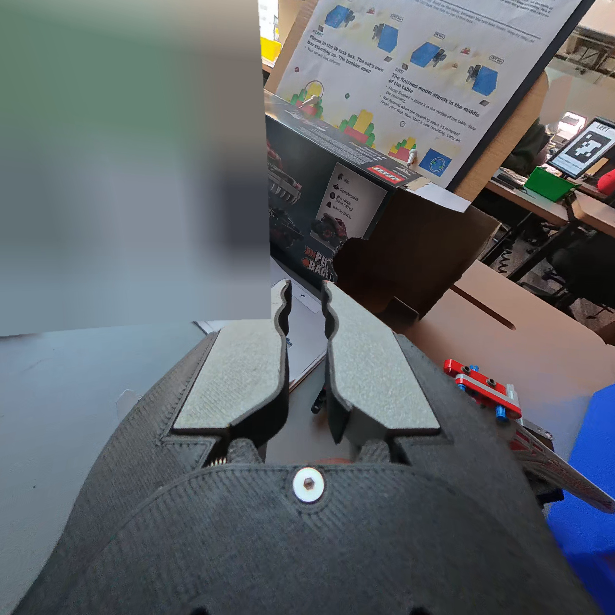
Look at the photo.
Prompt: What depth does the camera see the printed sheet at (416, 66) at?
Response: The printed sheet at (416, 66) appears at a camera distance of 12.6 in.

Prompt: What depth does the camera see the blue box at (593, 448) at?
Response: The blue box at (593, 448) appears at a camera distance of 9.5 in.

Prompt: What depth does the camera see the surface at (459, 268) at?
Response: The surface at (459, 268) appears at a camera distance of 10.6 in.

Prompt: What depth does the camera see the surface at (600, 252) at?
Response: The surface at (600, 252) appears at a camera distance of 56.6 in.

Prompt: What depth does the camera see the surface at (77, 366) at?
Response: The surface at (77, 366) appears at a camera distance of 7.3 in.

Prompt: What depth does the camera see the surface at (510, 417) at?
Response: The surface at (510, 417) appears at a camera distance of 6.2 in.

